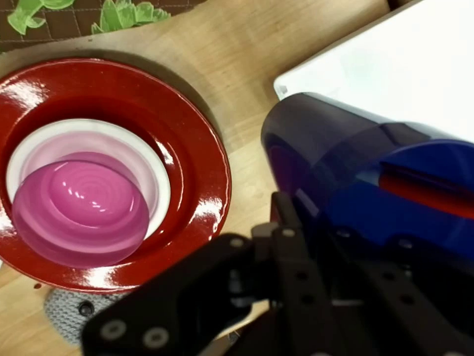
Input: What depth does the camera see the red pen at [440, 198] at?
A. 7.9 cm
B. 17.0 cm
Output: B
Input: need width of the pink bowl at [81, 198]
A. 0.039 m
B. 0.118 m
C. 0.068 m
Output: B
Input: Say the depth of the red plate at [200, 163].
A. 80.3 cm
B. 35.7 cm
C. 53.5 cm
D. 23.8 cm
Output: B
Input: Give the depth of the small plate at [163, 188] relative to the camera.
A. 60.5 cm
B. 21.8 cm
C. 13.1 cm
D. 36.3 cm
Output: D
